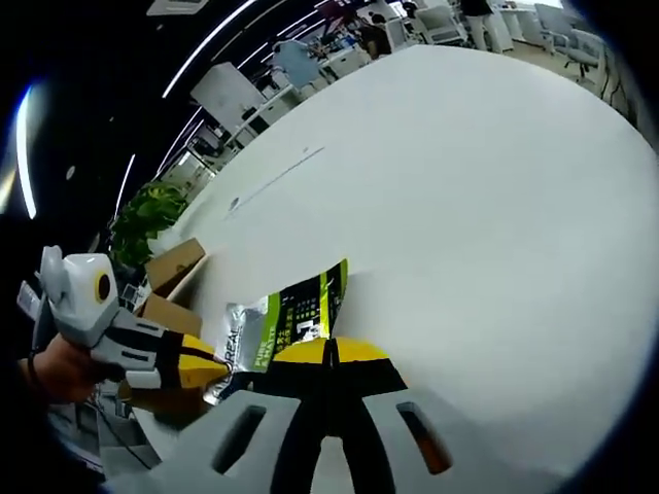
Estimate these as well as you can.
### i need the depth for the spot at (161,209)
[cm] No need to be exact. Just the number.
56

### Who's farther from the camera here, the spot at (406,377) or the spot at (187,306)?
spot at (187,306)

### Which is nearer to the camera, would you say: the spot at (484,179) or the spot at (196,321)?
spot at (484,179)

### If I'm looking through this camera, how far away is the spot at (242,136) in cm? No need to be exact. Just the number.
383

